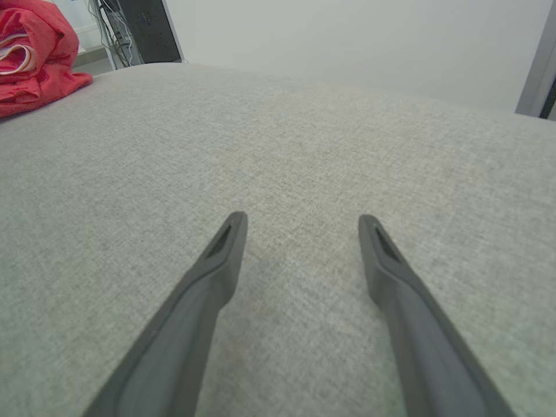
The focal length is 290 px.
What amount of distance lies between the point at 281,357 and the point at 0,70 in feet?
1.405

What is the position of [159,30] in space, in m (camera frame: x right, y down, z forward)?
(-0.757, -1.141, 1.853)

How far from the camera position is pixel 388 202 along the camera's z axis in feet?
0.407

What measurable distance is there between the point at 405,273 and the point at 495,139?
0.138 metres

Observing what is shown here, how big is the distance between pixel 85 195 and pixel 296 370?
0.497 ft

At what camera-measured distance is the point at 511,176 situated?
0.127 metres

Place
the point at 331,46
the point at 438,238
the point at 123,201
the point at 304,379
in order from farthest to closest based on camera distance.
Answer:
1. the point at 331,46
2. the point at 123,201
3. the point at 438,238
4. the point at 304,379

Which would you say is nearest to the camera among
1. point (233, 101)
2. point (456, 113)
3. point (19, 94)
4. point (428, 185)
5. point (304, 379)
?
point (304, 379)

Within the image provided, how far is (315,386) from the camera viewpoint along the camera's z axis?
0.076 m

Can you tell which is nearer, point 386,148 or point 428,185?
point 428,185

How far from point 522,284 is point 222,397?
10.0cm

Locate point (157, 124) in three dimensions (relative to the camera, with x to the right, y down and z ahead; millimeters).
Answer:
(-94, -66, 230)

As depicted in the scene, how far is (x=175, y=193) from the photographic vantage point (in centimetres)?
15.4

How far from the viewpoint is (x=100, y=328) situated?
102 millimetres

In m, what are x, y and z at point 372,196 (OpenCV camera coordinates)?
(0.044, -0.006, 0.129)

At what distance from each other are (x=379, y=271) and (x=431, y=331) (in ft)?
0.070

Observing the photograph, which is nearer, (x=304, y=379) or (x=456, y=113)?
(x=304, y=379)

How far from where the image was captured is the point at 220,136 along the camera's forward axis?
0.198 metres

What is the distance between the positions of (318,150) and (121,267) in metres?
0.115

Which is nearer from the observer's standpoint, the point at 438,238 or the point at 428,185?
the point at 438,238

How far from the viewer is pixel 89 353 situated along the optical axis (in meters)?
0.096

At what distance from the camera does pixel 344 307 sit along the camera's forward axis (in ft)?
0.297

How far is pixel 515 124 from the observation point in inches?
6.58
